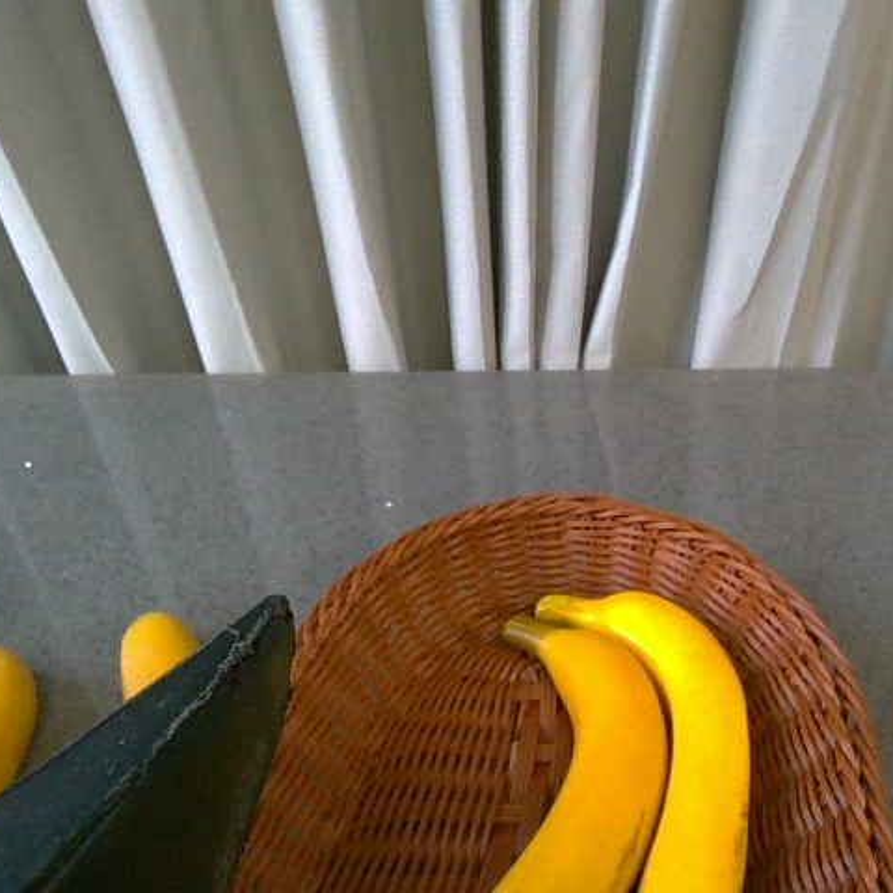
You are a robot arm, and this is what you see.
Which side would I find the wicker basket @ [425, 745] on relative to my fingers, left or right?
left
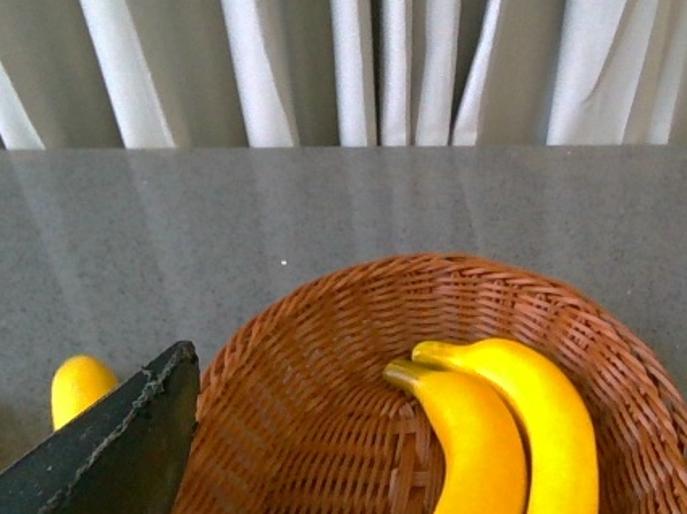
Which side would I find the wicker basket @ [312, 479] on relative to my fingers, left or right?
left
